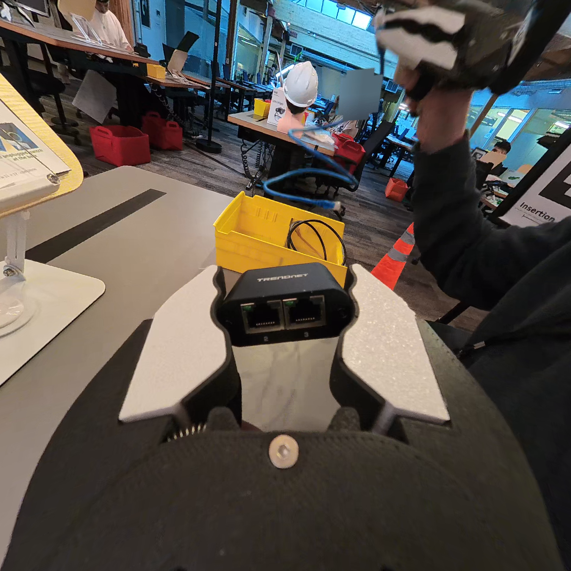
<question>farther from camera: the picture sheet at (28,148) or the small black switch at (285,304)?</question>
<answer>the picture sheet</answer>
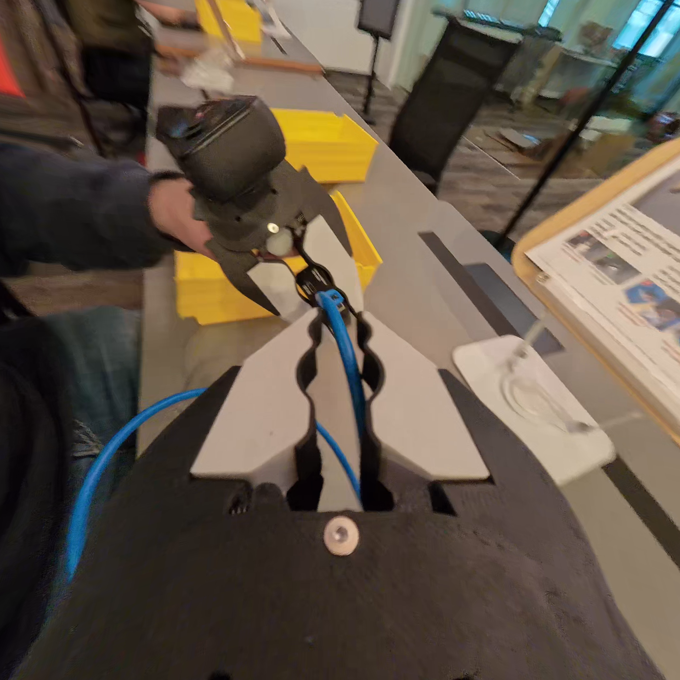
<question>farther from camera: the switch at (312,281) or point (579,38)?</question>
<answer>point (579,38)</answer>
